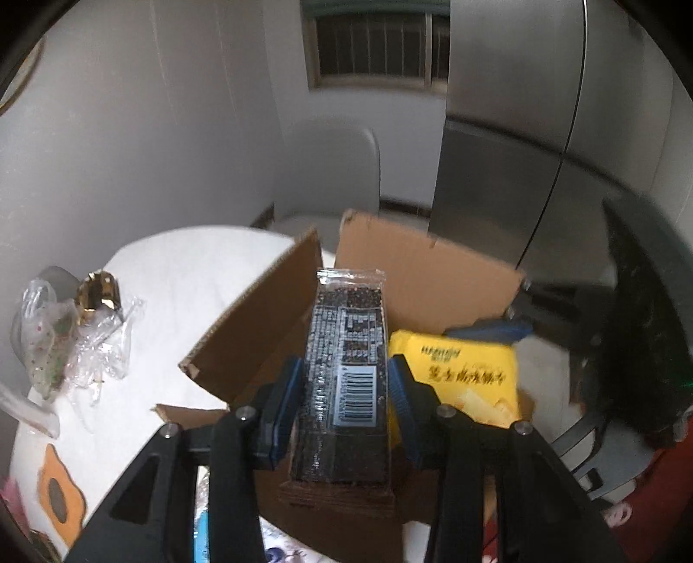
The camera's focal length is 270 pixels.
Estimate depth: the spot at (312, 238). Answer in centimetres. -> approximately 19.0cm
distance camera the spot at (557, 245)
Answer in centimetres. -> approximately 77.6cm
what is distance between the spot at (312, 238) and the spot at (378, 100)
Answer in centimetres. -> approximately 156.2cm
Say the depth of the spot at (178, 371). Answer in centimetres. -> approximately 31.3cm
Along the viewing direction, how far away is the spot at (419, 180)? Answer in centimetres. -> approximately 163.0cm
